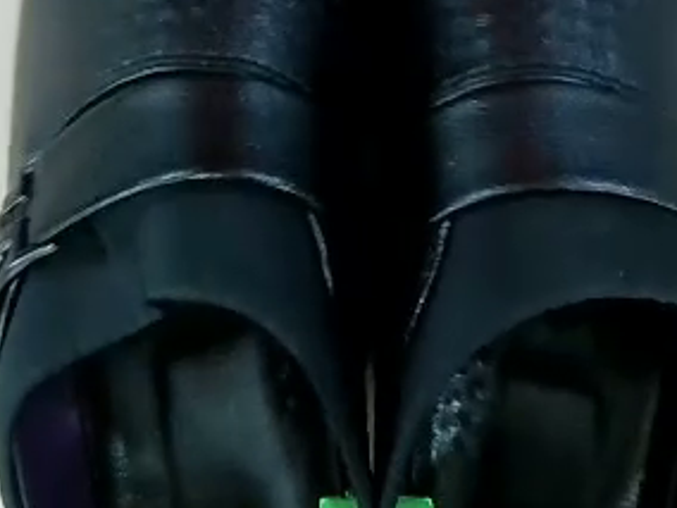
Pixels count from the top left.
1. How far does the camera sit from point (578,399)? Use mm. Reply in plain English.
I'd say 134 millimetres.
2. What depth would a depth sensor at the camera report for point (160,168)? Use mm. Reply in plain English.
131 millimetres, roughly.
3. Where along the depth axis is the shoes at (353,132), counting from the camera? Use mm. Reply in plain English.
152 millimetres, roughly.
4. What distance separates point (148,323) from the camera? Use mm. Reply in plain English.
126 millimetres.
